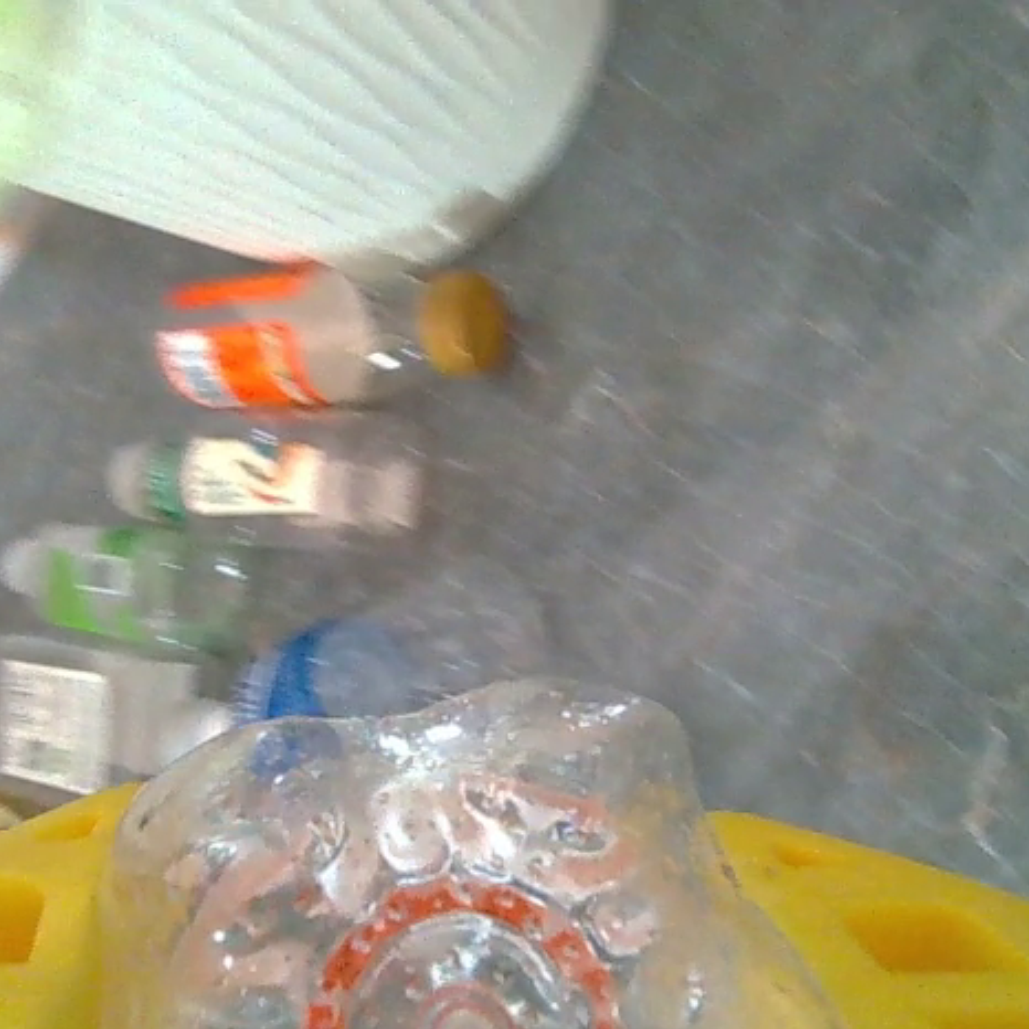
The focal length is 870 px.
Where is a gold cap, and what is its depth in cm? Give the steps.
Pixel: (462, 321)
Edges: (463, 272), (463, 374)
Span in the image = 374 - 272 = 102 px
Real span ≈ 3.8 cm
Depth = focal length × real span / span in the image = 870 × 3.8 / 102 = 32.4 cm
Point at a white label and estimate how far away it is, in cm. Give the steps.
Pixel: (56, 712)
Edges: (47, 784), (58, 668)
Span in the image = √((58 - 47)² + (784 - 668)²) = 117 px
Real span ≈ 6.0 cm
Depth = focal length × real span / span in the image = 870 × 6.0 / 117 = 44.6 cm
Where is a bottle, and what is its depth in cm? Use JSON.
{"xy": [301, 336], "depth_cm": 34.9}
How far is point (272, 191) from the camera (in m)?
0.29
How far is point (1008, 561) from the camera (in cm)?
25.7
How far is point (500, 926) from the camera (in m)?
0.07
